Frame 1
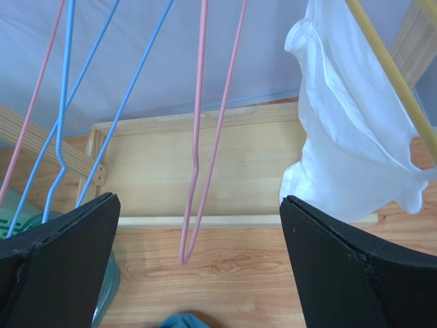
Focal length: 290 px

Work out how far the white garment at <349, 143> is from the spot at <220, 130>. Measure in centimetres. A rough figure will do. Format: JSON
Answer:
{"value_cm": 34}
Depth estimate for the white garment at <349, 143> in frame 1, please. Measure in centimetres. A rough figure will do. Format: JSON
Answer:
{"value_cm": 33}
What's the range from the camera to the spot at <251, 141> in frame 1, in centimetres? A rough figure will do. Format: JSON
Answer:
{"value_cm": 63}
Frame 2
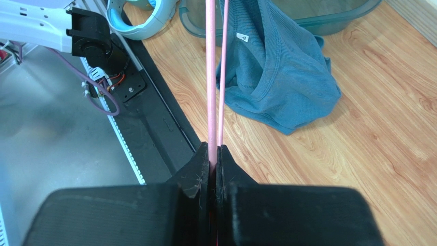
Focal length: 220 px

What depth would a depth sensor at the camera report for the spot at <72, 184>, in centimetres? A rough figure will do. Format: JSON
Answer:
{"value_cm": 49}
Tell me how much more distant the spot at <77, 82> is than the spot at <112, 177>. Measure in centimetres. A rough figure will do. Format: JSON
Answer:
{"value_cm": 10}
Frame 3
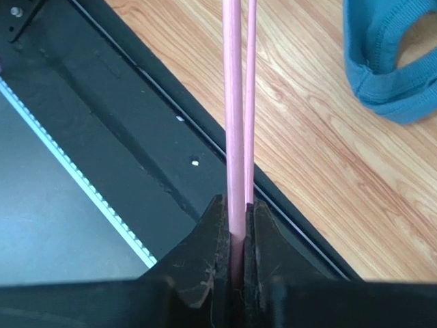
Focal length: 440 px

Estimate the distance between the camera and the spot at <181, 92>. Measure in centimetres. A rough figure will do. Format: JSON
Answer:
{"value_cm": 42}
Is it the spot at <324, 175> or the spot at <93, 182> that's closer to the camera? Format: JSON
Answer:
{"value": "spot at <324, 175>"}
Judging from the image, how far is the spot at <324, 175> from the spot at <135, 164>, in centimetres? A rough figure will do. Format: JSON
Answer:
{"value_cm": 18}
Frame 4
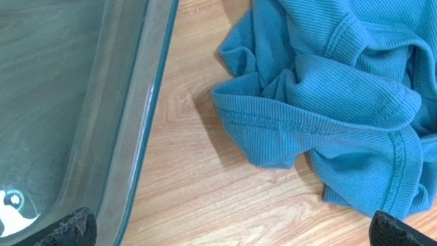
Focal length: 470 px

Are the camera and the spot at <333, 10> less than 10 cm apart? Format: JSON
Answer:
{"value": false}
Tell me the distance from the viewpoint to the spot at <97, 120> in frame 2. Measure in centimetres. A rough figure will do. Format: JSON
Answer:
{"value_cm": 52}
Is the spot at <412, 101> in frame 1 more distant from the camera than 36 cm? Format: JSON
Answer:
{"value": false}
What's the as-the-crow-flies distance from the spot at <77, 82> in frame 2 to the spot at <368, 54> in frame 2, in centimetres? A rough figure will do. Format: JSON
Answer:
{"value_cm": 67}
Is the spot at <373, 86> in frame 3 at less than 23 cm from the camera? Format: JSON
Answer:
{"value": false}
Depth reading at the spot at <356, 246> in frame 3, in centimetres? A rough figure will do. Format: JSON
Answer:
{"value_cm": 36}
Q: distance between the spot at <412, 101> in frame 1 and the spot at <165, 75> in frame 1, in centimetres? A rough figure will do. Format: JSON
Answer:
{"value_cm": 46}
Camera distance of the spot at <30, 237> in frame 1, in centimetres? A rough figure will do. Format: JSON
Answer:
{"value_cm": 8}
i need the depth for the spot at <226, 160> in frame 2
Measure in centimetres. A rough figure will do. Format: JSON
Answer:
{"value_cm": 11}
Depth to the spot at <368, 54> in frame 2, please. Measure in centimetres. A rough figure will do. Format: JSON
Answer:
{"value_cm": 41}
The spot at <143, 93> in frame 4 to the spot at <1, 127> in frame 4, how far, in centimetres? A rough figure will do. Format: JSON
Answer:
{"value_cm": 11}
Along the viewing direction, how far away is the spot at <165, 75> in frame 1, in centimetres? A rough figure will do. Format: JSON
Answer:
{"value_cm": 58}
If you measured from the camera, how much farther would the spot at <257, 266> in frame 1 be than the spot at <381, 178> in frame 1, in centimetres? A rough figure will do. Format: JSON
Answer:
{"value_cm": 25}
